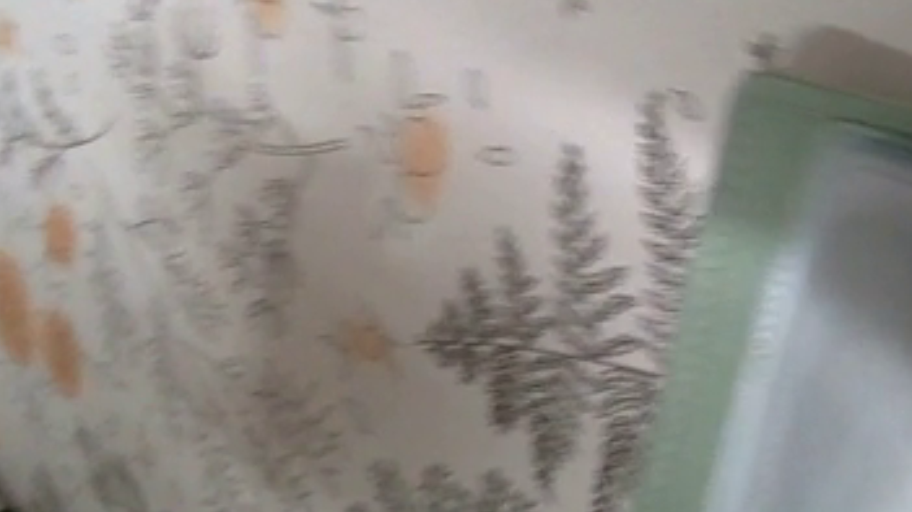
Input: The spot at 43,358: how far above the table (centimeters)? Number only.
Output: 0.0
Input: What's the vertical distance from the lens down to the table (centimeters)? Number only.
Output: 12.6
